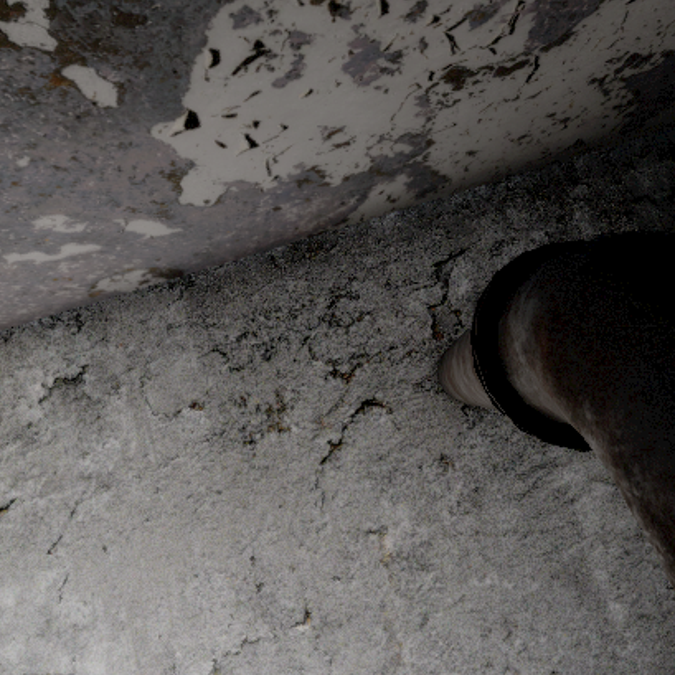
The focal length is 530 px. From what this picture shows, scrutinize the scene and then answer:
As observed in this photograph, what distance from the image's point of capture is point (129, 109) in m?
2.66

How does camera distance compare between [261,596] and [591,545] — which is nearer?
[591,545]

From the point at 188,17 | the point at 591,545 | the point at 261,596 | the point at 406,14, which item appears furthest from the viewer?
the point at 261,596

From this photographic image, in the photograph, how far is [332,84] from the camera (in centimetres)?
288

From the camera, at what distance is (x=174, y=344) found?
5409mm

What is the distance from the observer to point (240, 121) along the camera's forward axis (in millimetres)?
3004

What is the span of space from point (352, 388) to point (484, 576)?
6.66 ft

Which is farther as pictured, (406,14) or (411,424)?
(411,424)

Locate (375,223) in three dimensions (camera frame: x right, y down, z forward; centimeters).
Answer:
(39, -117, 527)

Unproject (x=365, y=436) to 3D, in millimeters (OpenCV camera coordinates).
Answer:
(277, 916, 5091)

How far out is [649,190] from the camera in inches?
195

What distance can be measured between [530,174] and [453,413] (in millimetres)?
2509

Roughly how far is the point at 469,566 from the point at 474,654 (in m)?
0.71

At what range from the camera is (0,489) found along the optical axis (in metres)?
5.48

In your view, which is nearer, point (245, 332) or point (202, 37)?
point (202, 37)

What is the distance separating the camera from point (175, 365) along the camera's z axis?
17.7 feet

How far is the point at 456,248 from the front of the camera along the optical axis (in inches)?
203

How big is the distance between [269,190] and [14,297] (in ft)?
8.58

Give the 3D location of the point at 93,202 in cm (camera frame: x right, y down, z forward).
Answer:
(-161, -91, 350)

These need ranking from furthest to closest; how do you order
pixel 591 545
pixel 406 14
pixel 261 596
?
pixel 261 596 → pixel 591 545 → pixel 406 14

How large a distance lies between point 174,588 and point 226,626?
0.60 m

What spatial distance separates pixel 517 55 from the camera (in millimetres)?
3044

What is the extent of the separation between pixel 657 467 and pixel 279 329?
4.52 meters
